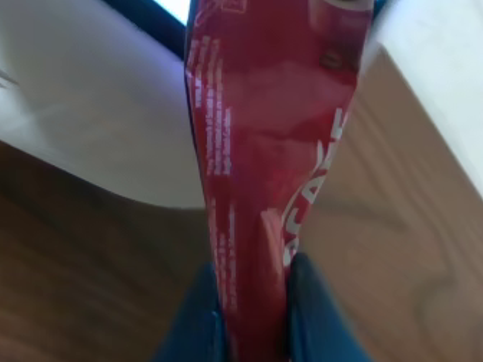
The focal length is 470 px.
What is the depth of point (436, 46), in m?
0.222
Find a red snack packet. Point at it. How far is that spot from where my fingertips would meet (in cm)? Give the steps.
Where the fingertips would meet: at (244, 298), depth ≈ 9.5 cm
Red snack packet: at (281, 23), depth ≈ 6.7 cm
Ahead = object depth - fingertip depth = 6.7 - 9.5 = -2.8 cm
Right of the fingertips ≈ 0.5 cm
Down from the fingertips ≈ -5.0 cm
Total distance = √(ahead² + right² + down²) = √((-2.8)² + 0.5² + (-5.0)²) = 5.8 cm
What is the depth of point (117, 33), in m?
0.078
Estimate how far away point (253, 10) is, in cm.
6.7
